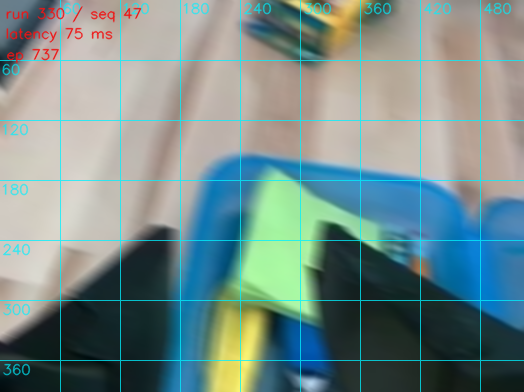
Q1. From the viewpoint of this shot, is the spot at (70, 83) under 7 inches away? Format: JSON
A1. {"value": false}

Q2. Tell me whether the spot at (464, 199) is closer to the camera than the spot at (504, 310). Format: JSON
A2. {"value": false}

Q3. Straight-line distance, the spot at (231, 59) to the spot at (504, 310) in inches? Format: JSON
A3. {"value_in": 10}

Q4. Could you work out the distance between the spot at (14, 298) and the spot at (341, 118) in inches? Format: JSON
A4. {"value_in": 10}

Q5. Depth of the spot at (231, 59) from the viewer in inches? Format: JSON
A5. {"value_in": 17}

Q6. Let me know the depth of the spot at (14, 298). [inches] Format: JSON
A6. {"value_in": 11}

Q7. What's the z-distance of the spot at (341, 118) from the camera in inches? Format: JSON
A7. {"value_in": 15}

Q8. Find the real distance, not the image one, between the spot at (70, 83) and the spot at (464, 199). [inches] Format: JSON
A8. {"value_in": 11}

